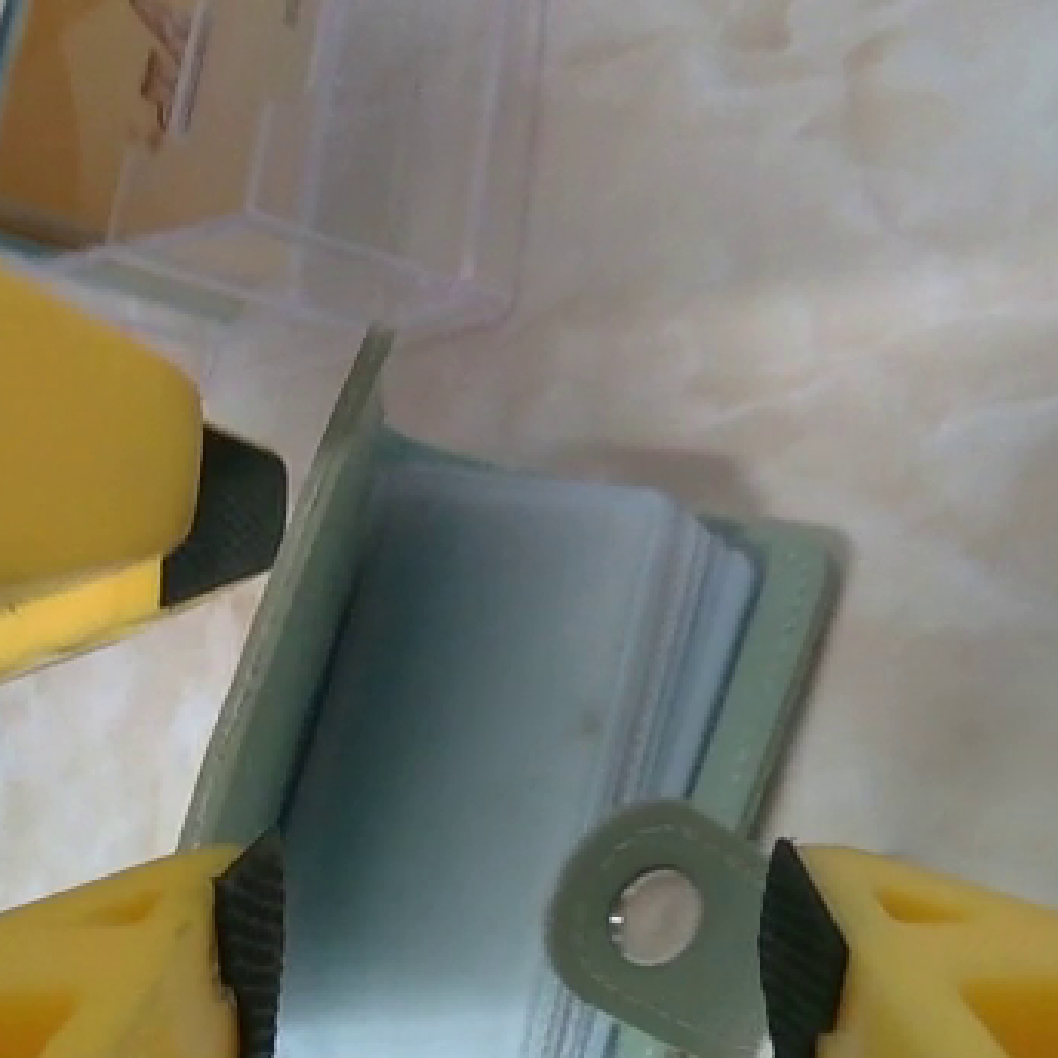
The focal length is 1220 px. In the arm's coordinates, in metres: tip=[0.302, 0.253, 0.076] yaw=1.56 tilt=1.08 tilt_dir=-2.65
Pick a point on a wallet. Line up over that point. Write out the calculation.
Wallet: pixel (509, 711)
Spot straight below the gripper: (908, 935)
Error right in the image ≈ -0.038 m
Error up in the image ≈ 0.028 m
Image right, in the arm's axes = (cos(yaw), sin(yaw)) = (cos(1.56), sin(1.56)) = (0.011, 1.000)
Image up, in the arm's axes = (-sin(yaw), cos(yaw)) = (-1.000, 0.011)
Move = error right × image right + error up × image up = -0.038 × (0.011, 1.000) + 0.028 × (-1.000, 0.011) = (-0.028, -0.038) m
Target = tip + move = (0.302, 0.253) + (-0.028, -0.038) = (0.274, 0.215) m
Length of the move = √((-0.028)² + (-0.038)²) = 0.047 m
Already lined up (within 0.02 m)? 0.047 ≥ 0.02, so no
